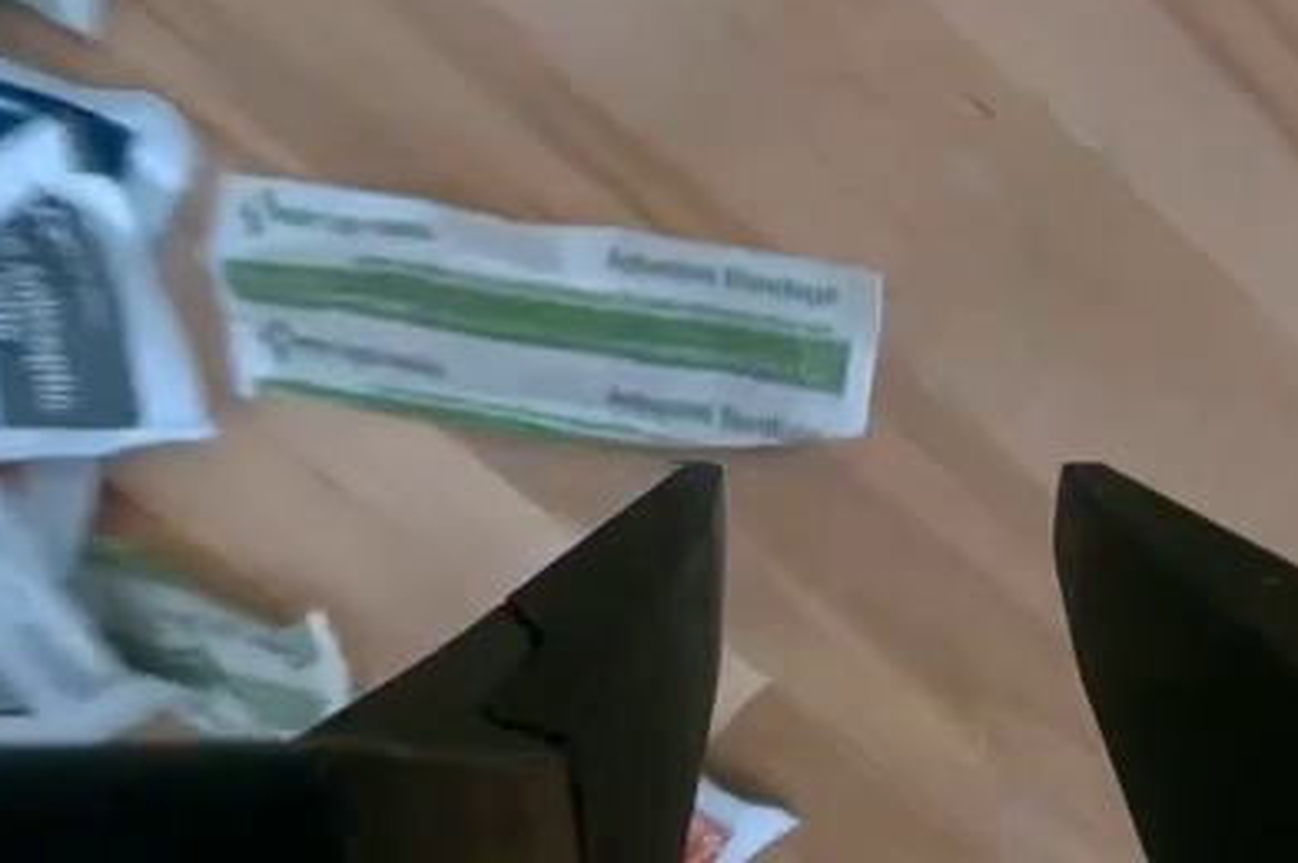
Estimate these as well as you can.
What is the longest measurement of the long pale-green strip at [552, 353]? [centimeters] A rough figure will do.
9

